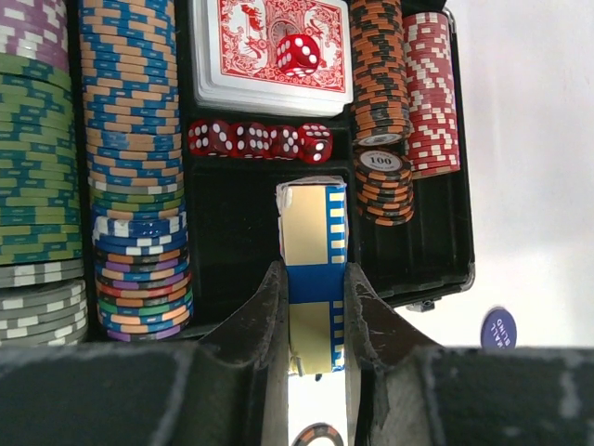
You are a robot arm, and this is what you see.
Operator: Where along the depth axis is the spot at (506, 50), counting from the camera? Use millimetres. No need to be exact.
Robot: 374mm
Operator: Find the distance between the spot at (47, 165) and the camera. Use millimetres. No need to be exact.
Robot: 156mm
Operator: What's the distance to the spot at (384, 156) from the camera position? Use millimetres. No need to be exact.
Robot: 261mm
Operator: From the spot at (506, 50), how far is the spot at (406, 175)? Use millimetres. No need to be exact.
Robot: 232mm
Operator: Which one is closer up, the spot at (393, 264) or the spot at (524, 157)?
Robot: the spot at (393, 264)
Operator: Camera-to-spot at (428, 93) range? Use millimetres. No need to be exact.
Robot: 258mm
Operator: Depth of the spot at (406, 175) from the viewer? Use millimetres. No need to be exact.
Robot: 247mm
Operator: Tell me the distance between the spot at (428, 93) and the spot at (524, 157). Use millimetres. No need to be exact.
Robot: 186mm
